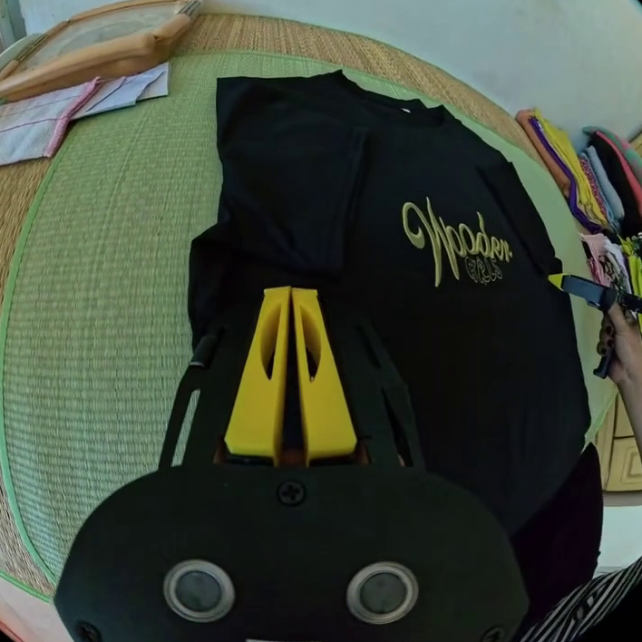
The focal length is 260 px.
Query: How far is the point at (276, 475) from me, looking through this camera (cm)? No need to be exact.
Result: Depth: 5 centimeters.
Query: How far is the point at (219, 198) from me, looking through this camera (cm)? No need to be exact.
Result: Depth: 21 centimeters.
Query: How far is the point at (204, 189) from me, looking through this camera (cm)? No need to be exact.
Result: Depth: 21 centimeters.
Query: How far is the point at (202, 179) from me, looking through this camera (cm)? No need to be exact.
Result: Depth: 21 centimeters.
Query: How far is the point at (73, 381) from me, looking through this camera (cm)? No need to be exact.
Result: Depth: 14 centimeters.
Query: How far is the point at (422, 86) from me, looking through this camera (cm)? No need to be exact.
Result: Depth: 43 centimeters.
